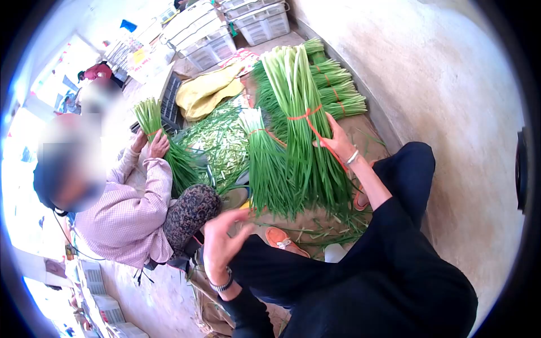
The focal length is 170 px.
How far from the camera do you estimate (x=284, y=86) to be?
0.319 meters

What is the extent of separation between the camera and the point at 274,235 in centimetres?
76.7

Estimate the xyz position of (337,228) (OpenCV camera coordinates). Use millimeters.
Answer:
(325, 260, 708)

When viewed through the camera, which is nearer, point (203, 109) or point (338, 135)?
point (338, 135)

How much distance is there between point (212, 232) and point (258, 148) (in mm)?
604

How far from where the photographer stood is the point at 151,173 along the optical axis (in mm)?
580

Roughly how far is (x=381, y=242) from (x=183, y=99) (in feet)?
4.188

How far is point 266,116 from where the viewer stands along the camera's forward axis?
95.1 cm

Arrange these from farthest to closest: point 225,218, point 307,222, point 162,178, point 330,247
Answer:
point 307,222, point 330,247, point 162,178, point 225,218

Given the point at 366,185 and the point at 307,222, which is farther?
the point at 307,222

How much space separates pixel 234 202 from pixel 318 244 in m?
0.453

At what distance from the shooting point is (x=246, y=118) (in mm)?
884

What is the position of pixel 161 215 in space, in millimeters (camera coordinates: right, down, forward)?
(-384, 165, 538)

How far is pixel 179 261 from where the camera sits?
68.7 centimetres

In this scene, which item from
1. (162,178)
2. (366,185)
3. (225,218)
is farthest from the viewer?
(162,178)

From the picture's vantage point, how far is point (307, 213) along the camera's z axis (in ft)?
2.531

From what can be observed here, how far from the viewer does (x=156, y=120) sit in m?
0.568

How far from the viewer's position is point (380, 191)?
0.329 metres

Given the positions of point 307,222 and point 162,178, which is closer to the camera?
point 162,178

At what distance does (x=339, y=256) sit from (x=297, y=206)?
311 mm

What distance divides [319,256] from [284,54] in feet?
2.493

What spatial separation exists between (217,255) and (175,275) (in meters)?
0.953

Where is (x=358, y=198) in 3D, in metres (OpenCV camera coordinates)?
(0.400, 0.119, 0.664)
